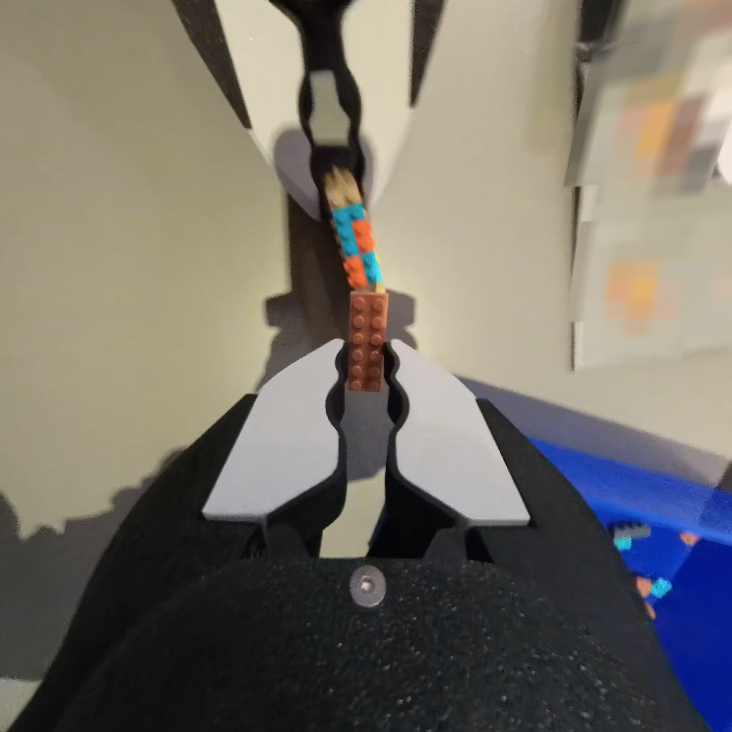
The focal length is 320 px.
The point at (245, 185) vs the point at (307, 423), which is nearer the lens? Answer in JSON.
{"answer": "point at (307, 423)"}

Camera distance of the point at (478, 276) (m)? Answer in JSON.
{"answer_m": 0.21}

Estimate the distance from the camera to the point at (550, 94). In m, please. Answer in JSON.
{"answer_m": 0.19}

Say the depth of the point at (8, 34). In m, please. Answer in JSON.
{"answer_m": 0.16}

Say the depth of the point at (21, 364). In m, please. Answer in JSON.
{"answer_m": 0.21}

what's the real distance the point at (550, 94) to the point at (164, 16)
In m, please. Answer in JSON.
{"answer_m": 0.22}

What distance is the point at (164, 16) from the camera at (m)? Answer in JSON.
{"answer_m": 0.17}

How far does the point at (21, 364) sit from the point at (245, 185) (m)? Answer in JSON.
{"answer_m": 0.19}

